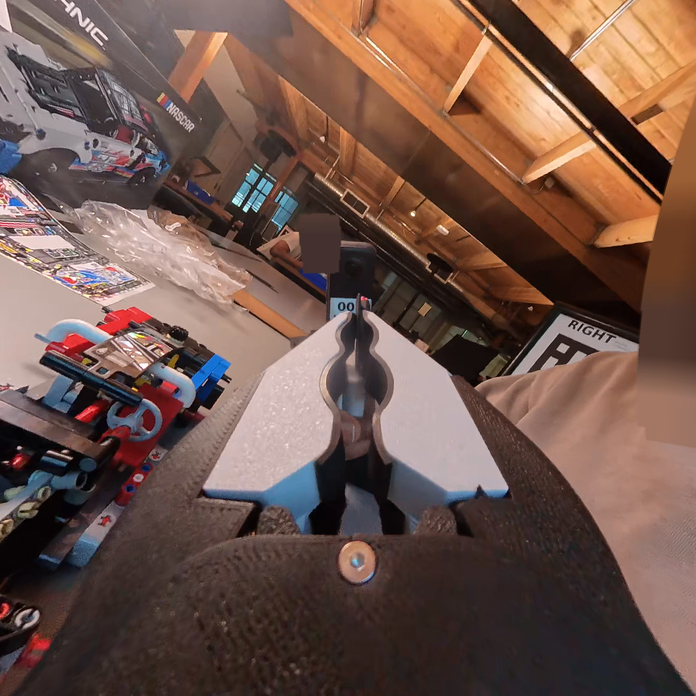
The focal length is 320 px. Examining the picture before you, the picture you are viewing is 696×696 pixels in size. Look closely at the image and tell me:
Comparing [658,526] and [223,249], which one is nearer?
[658,526]

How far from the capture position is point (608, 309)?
426.8 centimetres

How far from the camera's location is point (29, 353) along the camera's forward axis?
0.223 metres

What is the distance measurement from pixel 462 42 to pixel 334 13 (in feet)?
4.534

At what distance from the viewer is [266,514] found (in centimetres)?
6.0

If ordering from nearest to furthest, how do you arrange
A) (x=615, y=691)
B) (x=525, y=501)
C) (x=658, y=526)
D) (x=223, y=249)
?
(x=615, y=691) → (x=525, y=501) → (x=658, y=526) → (x=223, y=249)

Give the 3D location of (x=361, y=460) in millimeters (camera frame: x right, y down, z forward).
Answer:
(16, 122, 342)

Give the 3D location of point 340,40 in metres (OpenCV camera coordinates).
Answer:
(-0.070, -3.205, 3.290)

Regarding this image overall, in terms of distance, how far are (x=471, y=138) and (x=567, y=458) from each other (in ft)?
13.764

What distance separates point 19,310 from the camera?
0.833 ft

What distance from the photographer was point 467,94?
3461 mm

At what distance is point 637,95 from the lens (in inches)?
93.56

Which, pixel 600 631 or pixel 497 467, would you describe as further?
pixel 497 467

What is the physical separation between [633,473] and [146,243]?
60.9 cm

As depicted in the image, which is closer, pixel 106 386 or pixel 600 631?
pixel 600 631

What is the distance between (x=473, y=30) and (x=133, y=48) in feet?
11.786

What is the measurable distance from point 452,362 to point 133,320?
4.374ft

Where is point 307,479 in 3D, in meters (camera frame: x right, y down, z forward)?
(-0.009, 0.028, 0.068)

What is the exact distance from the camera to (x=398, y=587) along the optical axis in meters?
0.047

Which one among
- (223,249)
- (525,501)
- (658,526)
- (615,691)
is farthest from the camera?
(223,249)

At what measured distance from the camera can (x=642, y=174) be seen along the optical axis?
2.412 meters

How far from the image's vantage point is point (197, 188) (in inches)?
132.51

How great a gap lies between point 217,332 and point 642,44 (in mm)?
3460
